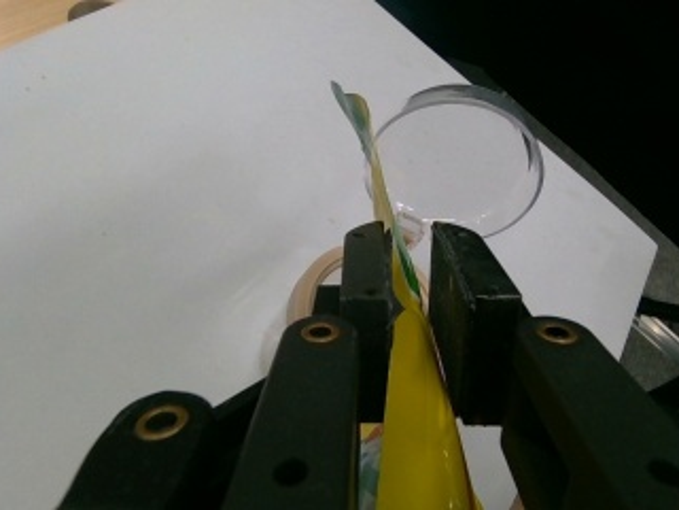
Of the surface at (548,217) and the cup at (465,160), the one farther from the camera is the surface at (548,217).
